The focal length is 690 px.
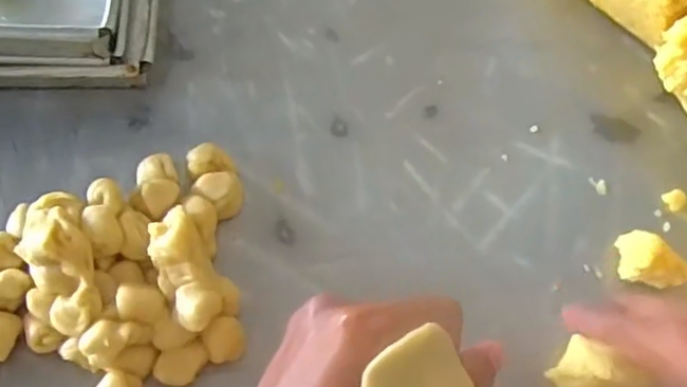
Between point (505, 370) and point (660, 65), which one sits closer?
point (505, 370)

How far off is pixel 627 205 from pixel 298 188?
0.581ft

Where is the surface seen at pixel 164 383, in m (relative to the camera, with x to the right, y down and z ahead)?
(-0.087, 0.092, 0.326)

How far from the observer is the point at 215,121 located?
396mm

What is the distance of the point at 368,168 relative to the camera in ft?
1.290

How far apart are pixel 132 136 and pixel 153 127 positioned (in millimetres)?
13

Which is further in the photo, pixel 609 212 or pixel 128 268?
pixel 609 212

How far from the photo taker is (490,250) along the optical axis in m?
0.380

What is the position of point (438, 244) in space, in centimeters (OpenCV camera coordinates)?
(4.9, 2.7, 37.8)

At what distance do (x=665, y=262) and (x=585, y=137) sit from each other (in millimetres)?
86

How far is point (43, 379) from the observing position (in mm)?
323

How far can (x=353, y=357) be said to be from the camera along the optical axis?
10.52 inches

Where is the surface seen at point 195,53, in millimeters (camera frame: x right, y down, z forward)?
(-91, -85, 413)

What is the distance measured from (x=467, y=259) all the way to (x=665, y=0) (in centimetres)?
18.0

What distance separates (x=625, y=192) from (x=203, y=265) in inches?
9.17

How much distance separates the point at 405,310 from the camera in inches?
10.97

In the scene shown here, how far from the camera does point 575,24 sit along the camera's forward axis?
44.6 cm

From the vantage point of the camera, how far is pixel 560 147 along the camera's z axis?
1.338 ft

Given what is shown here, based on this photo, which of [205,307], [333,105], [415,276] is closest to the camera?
[205,307]

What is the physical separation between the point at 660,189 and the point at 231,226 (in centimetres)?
23.4

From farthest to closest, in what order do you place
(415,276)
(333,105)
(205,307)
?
(333,105), (415,276), (205,307)

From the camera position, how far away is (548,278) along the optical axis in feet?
1.229

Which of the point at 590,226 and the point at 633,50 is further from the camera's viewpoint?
the point at 633,50
